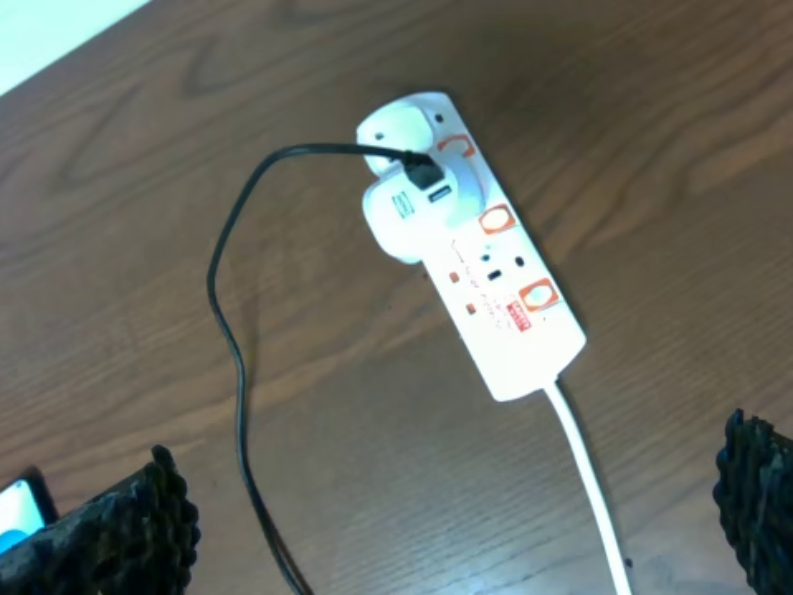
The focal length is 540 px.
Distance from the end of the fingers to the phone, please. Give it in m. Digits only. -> 0.444
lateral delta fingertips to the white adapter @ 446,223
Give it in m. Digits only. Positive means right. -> 0.005
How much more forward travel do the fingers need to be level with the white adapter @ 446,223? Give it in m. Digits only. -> 0.224
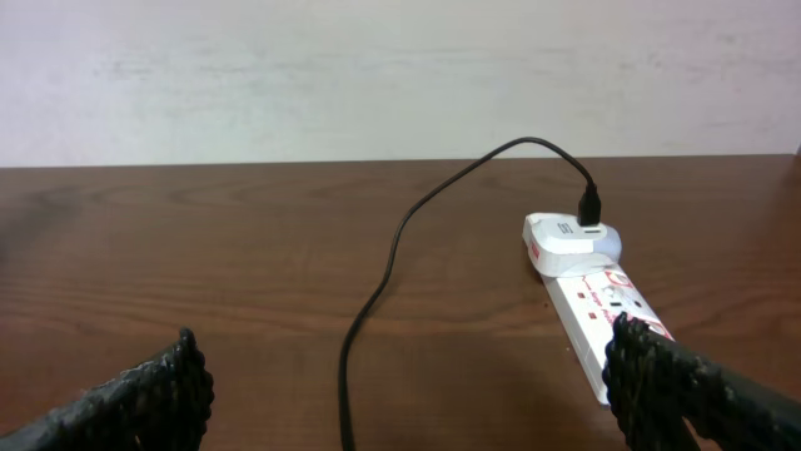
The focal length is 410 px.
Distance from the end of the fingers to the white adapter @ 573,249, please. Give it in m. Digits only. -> 0.269
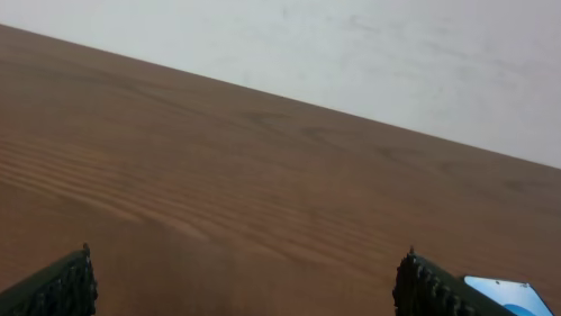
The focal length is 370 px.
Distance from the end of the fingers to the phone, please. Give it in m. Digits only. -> 0.351
